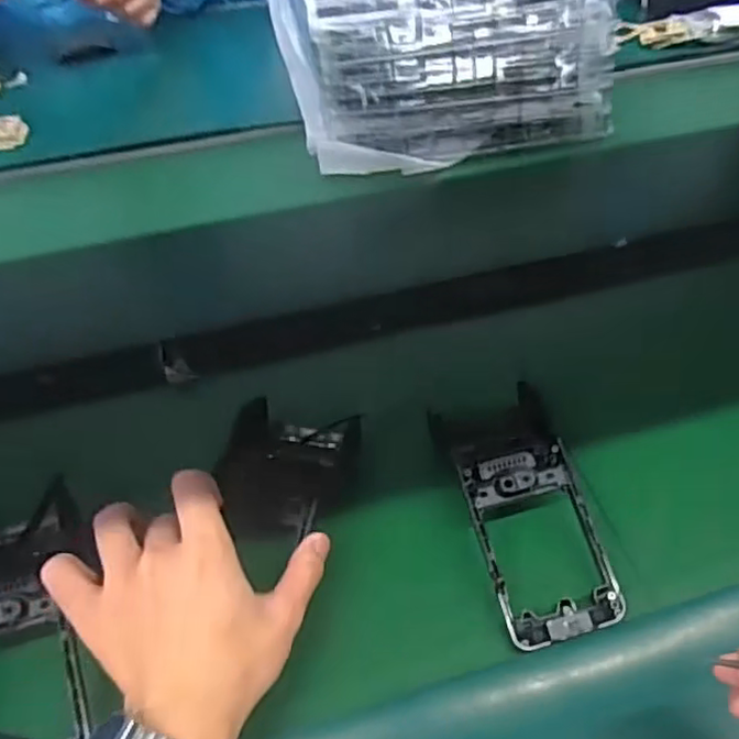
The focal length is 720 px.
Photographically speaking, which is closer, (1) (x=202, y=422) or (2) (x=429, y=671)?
(2) (x=429, y=671)

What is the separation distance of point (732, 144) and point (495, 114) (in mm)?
523

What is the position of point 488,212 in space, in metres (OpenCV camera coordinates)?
(0.137, -0.169, 0.827)

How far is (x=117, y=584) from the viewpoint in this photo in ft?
1.21

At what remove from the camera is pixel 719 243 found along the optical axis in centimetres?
63.4

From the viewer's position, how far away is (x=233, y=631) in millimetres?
356

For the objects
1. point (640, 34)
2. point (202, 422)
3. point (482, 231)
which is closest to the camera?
point (202, 422)

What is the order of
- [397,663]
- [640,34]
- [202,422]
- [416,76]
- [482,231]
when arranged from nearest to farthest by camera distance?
[397,663] < [202,422] < [416,76] < [482,231] < [640,34]

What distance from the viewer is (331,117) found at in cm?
77.5

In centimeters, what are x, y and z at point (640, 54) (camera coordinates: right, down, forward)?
(34.5, -38.8, 93.9)

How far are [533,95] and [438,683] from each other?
0.61 meters

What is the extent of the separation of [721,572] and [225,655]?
11.56 inches

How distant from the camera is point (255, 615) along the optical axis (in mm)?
368

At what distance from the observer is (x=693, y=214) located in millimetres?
1149

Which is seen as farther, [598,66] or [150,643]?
[598,66]

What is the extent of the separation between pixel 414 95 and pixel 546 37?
5.49 inches

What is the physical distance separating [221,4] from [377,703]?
1.01 metres

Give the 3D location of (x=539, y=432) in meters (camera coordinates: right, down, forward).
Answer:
(0.116, 0.043, 0.476)

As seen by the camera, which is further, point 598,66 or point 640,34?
point 640,34

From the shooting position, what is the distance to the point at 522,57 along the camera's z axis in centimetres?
75.2

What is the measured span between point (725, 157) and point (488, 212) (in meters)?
0.51

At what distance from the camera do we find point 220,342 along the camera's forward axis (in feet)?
1.97

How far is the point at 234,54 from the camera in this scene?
3.804 ft
